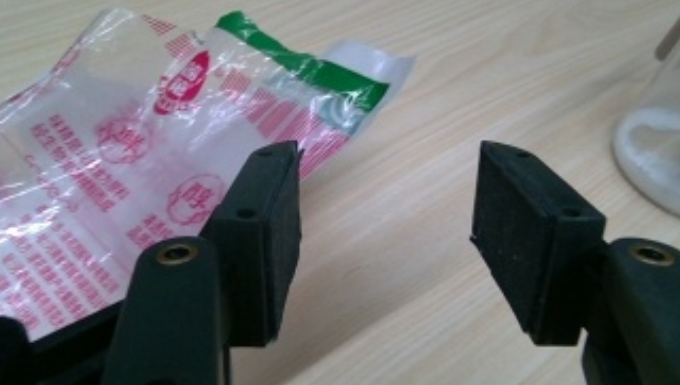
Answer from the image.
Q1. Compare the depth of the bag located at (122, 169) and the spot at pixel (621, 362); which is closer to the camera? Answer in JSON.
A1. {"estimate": "spot at pixel (621, 362)"}

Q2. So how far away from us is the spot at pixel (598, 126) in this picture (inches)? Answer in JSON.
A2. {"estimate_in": 10}

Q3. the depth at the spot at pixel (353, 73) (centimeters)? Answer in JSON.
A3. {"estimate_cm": 16}

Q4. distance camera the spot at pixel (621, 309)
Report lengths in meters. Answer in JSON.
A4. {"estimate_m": 0.07}

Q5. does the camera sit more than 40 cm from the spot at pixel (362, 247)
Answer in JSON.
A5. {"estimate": false}

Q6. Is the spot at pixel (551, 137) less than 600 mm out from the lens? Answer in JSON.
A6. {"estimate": true}

